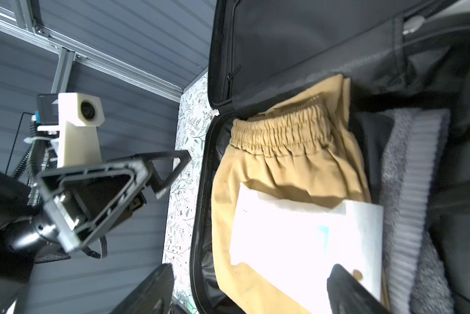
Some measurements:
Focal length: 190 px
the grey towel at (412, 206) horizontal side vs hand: right
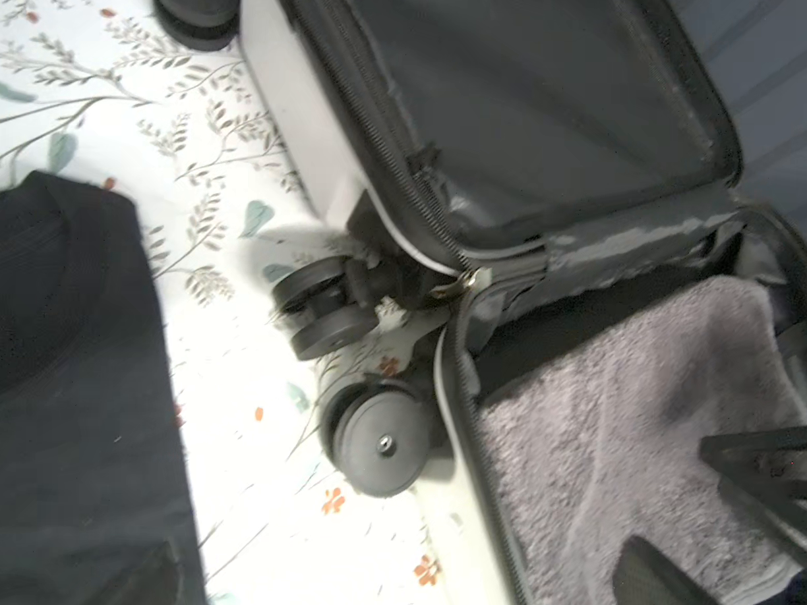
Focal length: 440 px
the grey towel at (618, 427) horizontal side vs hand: right
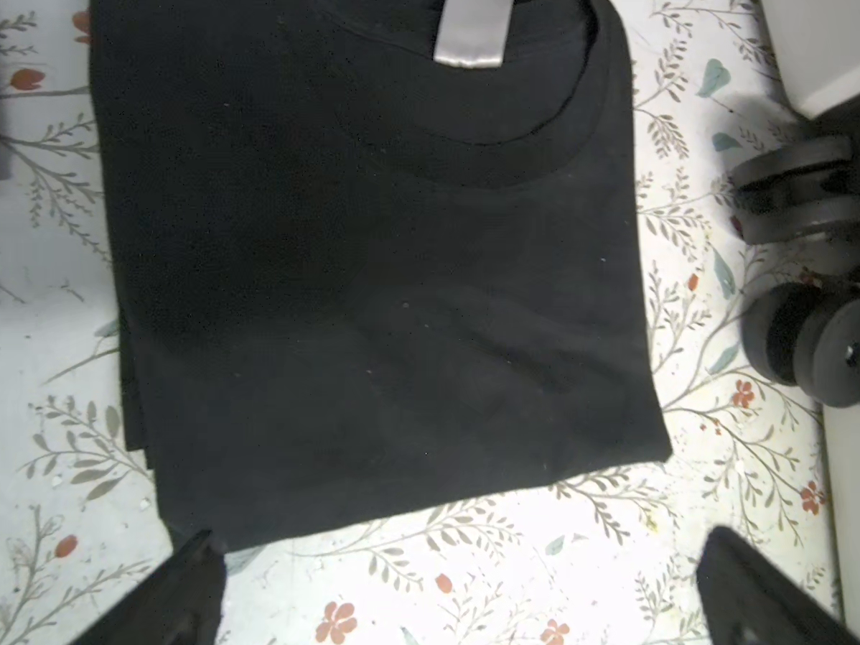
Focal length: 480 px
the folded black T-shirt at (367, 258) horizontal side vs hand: left
